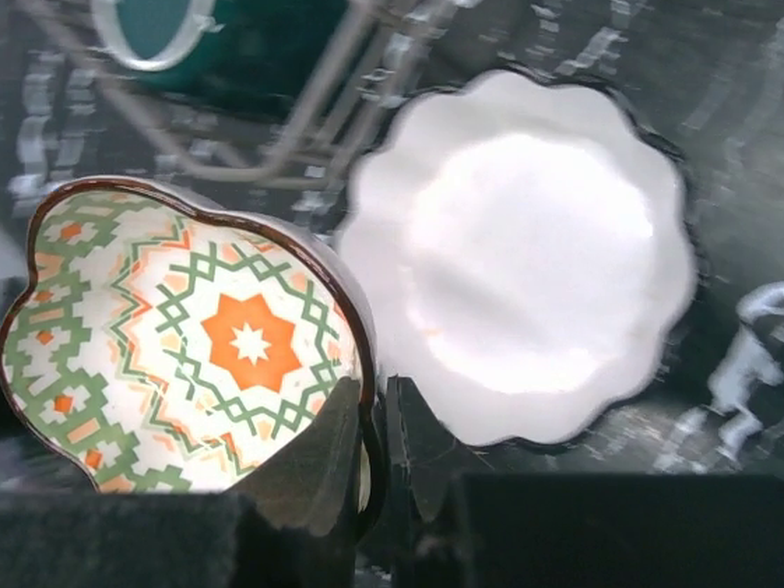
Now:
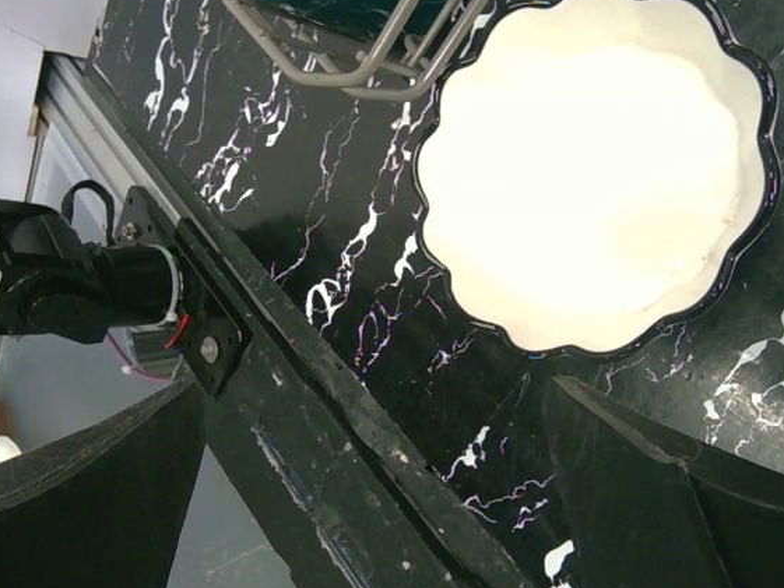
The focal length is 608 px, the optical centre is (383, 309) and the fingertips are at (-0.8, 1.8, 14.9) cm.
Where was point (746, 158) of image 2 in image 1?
[665, 237]
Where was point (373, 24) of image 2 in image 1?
[276, 108]
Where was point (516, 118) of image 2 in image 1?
[433, 204]
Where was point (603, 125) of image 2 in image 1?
[519, 206]
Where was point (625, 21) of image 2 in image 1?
[534, 106]
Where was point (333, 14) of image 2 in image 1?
[230, 101]
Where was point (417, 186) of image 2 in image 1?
[335, 278]
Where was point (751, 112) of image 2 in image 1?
[666, 193]
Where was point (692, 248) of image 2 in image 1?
[616, 323]
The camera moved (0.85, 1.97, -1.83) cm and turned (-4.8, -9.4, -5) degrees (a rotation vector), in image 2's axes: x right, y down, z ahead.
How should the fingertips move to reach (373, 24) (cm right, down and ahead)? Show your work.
In image 1: (276, 108)
Lens distortion: small
With the camera's turn undone = (276, 108) rotated by (4.8, 9.4, 5) degrees = (395, 48)
Parallax in y = 48 - 24 = 24 px
Pixels from centre = 48 - 309 = -261 px
Depth = (focal length * move down - pixels from centre * move ahead) / parallax = (608 * 1.97 - (-261) * (-1.83)) / 24 = (1197.76 - 477.63) / 24 = 720.13 / 24 = 30.0 cm
Right of the camera = (x - centre x) * depth / focal length = (373 - 383) * 30.0 / 608 = -0.5 cm
Down from the camera = (y - centre y) * depth / focal length = (24 - 309) * 30.0 / 608 = -14.1 cm
Offset = (right, down, depth) - fingertips = (-0.5, -14.1, 30.0) - (-0.8, 1.8, 14.9) = (0.3, -15.9, 15.1) cm
If I closed now, would that point be between the fingertips? no
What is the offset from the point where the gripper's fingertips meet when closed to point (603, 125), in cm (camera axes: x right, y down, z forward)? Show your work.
In image 1: (519, 206)
Lens distortion: small
With the camera's turn undone = (519, 206) rotated by (4.8, 9.4, 5) degrees = (644, 163)
Parallax in x = 644 - 603 = 41 px
Pixels from centre = 644 - 383 = 261 px
Depth = (focal length * move right - pixels from centre * move ahead) / parallax = (608 * 0.85 - 261 * (-1.83)) / 41 = (516.8 - (-477.63)) / 41 = 994.43 / 41 = 24.3 cm
Right of the camera = (x - centre x) * depth / focal length = (603 - 383) * 24.3 / 608 = 8.8 cm
Down from the camera = (y - centre y) * depth / focal length = (125 - 309) * 24.3 / 608 = -7.4 cm
Offset = (right, down, depth) - fingertips = (8.8, -7.4, 24.3) - (-0.8, 1.8, 14.9) = (9.6, -9.2, 9.4) cm
If I closed now, would that point be between the fingertips? no
